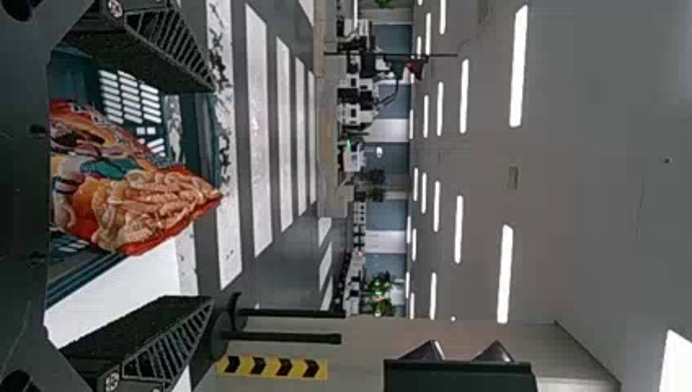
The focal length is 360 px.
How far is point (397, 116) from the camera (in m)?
13.80
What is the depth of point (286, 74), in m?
4.33
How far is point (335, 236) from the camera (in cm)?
982.3
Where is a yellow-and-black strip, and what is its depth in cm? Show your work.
Position in the image: (275, 368)
Opposite edges: (216, 364), (327, 371)
Apparent span = √((327 − 216)² + (371 − 364)²) = 111 px
True span ≈ 78.7 cm
Distance from the camera = focal length × true span / apparent span = 360 × 78.7 / 111 = 255.2 cm
